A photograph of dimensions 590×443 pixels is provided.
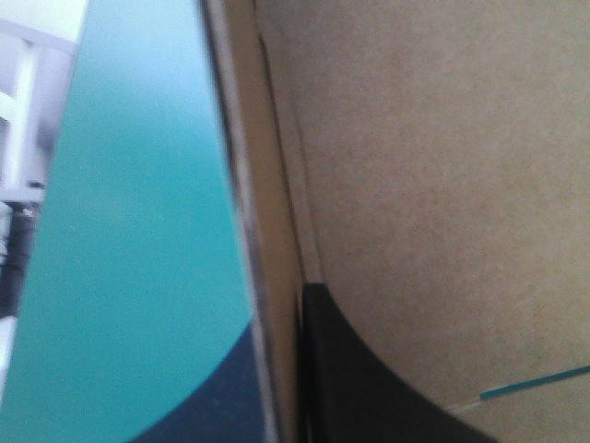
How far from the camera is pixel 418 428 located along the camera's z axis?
59 millimetres

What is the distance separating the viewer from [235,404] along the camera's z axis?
0.223 ft

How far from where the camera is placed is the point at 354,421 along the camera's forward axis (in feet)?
0.204

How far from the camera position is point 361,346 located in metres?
0.086

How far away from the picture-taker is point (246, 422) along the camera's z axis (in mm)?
63

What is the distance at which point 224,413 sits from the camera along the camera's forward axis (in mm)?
66

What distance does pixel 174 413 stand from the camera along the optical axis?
0.067 metres

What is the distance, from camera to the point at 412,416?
63 millimetres

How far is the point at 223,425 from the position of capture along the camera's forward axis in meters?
0.062
